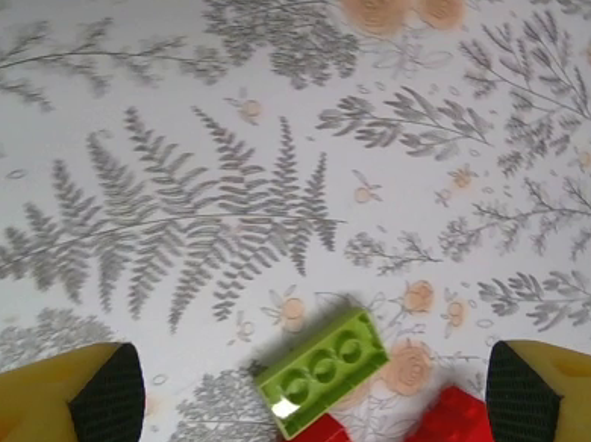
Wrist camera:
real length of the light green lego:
0.06 m
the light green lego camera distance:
0.29 m
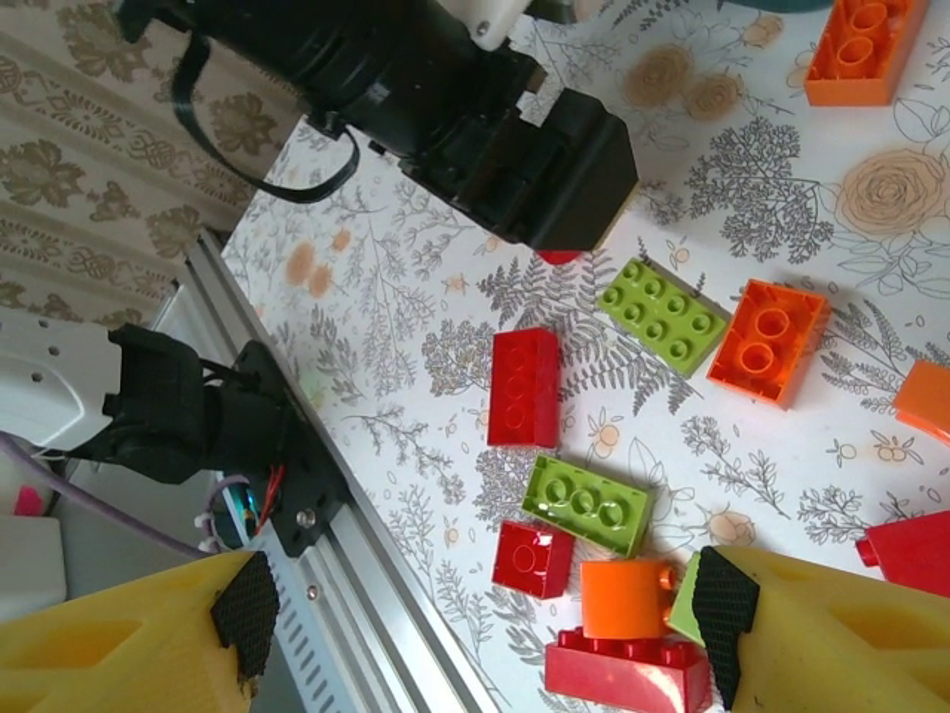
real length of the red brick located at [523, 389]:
0.06 m
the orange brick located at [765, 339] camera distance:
0.24 m
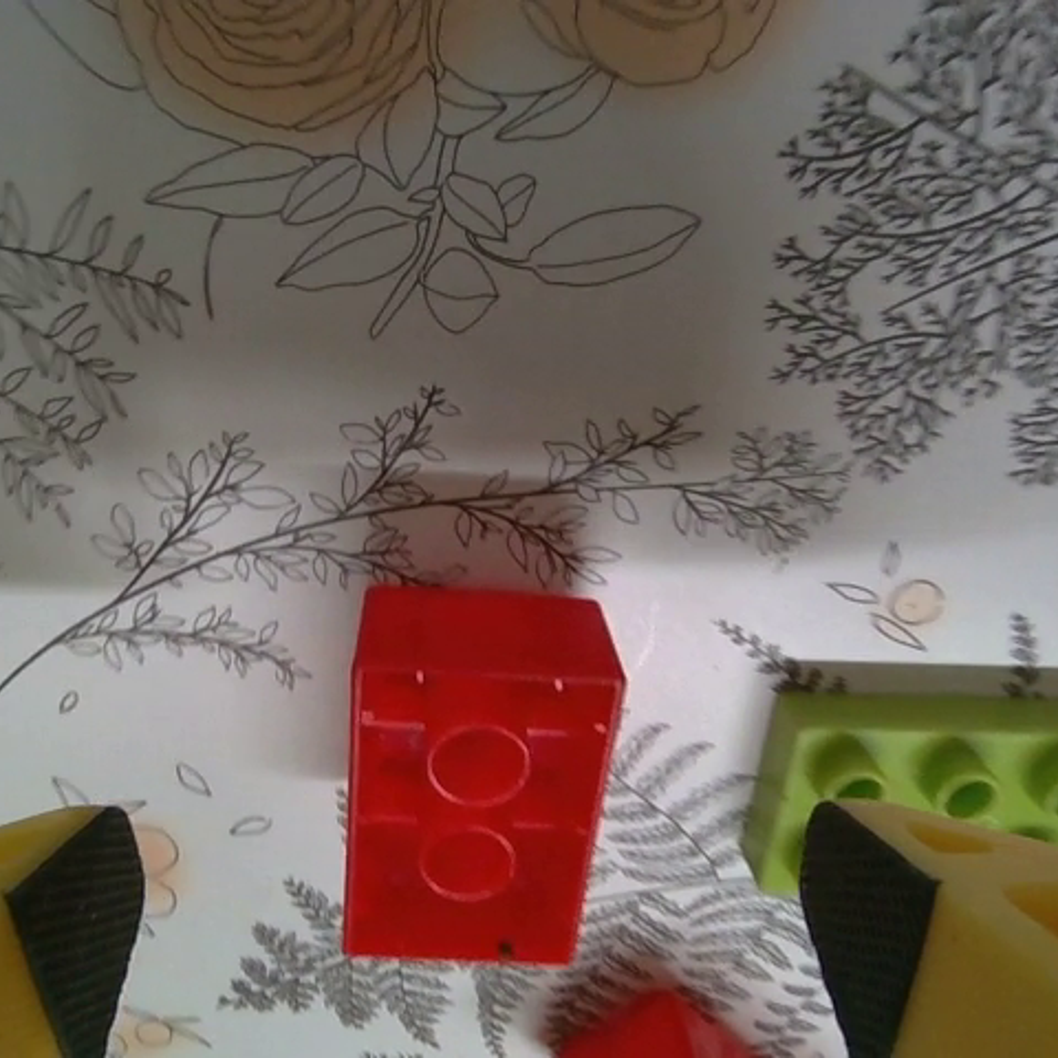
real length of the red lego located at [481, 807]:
0.05 m
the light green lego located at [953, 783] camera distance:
0.12 m
